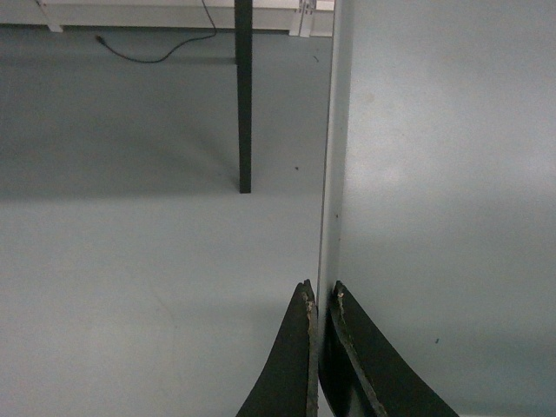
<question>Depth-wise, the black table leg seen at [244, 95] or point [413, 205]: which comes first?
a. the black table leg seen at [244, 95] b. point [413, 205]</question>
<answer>b</answer>
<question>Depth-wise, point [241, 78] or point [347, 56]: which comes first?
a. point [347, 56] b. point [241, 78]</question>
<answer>a</answer>
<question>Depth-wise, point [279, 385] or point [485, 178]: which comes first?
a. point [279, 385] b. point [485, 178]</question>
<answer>a</answer>
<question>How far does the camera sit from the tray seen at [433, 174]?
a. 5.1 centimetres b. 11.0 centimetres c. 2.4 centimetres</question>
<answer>b</answer>
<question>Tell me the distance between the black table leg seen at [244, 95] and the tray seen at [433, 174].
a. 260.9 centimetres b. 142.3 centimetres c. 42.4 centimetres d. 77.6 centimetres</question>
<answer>d</answer>
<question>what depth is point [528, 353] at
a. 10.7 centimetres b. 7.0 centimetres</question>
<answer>a</answer>
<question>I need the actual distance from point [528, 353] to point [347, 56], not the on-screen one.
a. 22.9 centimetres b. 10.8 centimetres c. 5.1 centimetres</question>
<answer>b</answer>
